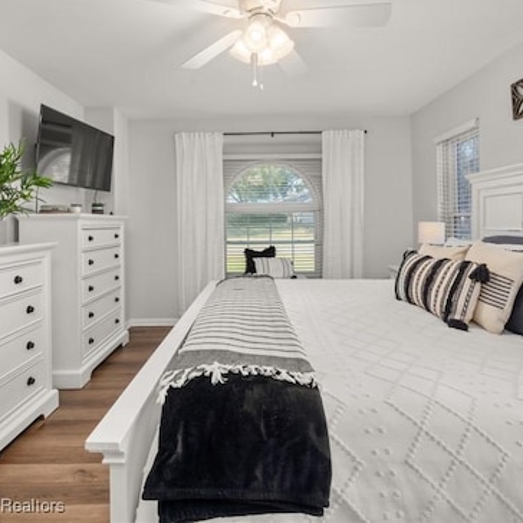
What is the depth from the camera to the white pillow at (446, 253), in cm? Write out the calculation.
Opposite edges: (418, 251), (467, 253)
Real size across the view ≈ 28.6 cm
Size in the image = sqrt((467 - 418)^2 + (253 - 251)^2) = 49 px
Focal length ≈ 350 px
Depth = focal length * real size / size in the image = 350 * 28.6 / 49 = 204.3 cm
